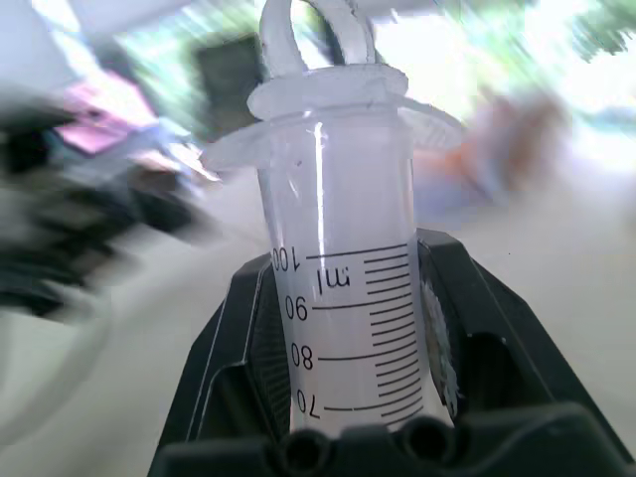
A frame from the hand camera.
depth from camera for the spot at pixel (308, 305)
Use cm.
7.8
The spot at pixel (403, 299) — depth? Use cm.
8.0
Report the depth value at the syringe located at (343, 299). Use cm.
7.7
